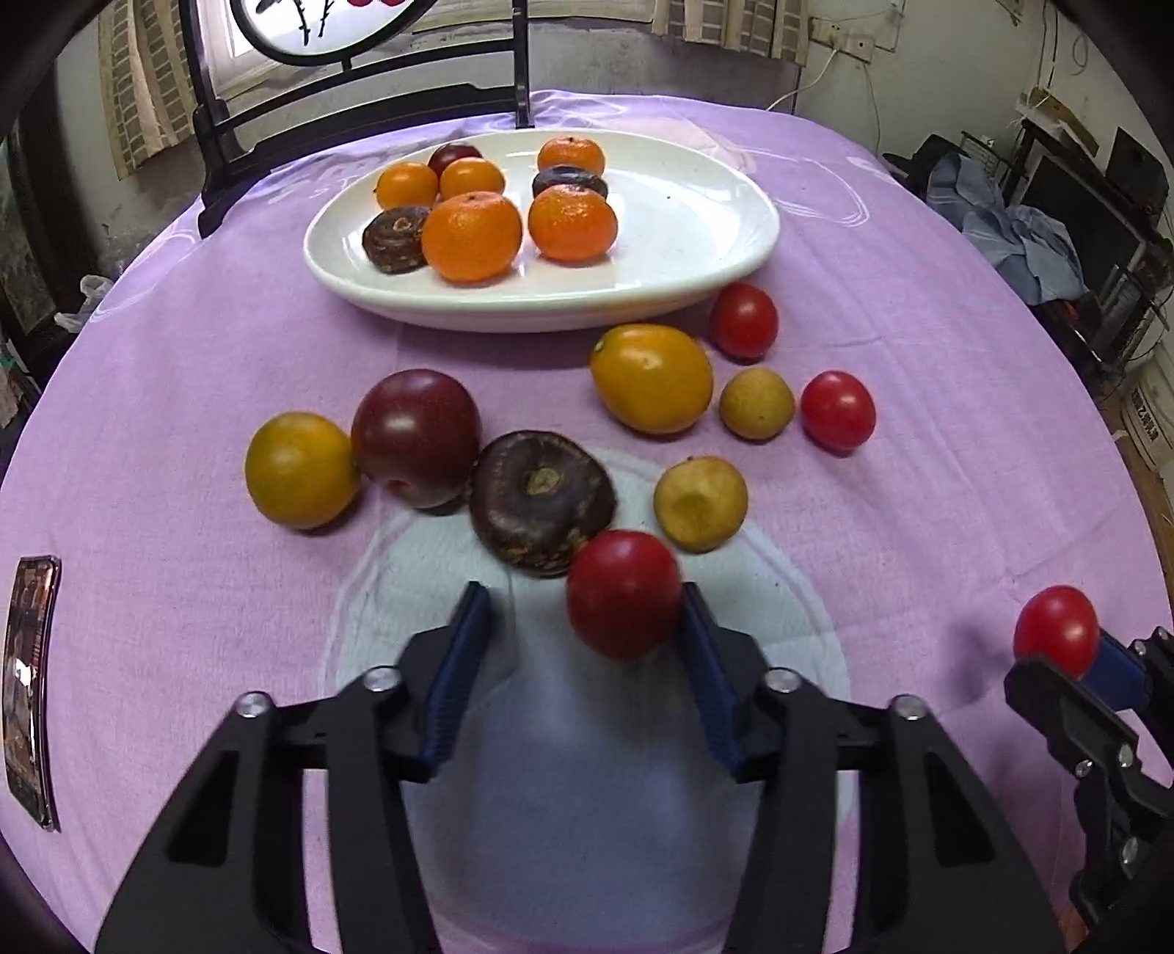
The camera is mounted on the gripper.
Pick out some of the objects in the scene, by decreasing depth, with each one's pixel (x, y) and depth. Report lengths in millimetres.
- white oval plate: [692, 224], 229 mm
- dark brown water chestnut: [556, 175], 214 mm
- dark brown water chestnut: [391, 241], 183 mm
- orange tangerine: [475, 236], 168 mm
- dark brown water chestnut: [536, 498], 122 mm

